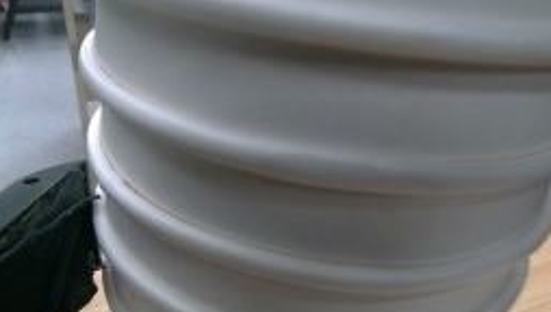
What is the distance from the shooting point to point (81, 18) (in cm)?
131.6

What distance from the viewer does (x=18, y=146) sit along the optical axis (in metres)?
1.85

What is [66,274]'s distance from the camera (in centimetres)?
8.0

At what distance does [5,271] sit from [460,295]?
0.199 feet

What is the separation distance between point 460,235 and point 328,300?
0.02 metres

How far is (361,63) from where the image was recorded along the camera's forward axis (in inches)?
1.62

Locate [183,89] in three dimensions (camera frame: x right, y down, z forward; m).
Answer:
(-0.009, -0.007, 0.047)

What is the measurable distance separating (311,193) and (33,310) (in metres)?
0.05

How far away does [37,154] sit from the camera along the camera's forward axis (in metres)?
1.79

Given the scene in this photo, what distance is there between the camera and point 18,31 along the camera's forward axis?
126.59 inches

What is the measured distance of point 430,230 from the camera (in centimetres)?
4.9

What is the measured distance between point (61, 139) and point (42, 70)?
0.88 meters

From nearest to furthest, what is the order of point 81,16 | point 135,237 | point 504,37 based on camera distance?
point 504,37, point 135,237, point 81,16

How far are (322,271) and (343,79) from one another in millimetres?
21

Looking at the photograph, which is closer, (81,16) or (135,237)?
(135,237)

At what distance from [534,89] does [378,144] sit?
0.053 ft

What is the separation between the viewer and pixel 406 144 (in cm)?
4.4

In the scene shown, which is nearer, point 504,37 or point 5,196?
point 504,37

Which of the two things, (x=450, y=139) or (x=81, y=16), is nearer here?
(x=450, y=139)

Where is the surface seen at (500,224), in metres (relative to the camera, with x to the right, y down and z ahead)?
(0.026, 0.008, 0.053)

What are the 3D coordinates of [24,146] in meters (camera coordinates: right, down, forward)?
(-0.980, -0.038, 1.852)

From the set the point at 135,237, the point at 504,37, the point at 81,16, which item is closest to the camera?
the point at 504,37

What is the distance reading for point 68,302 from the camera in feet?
0.27
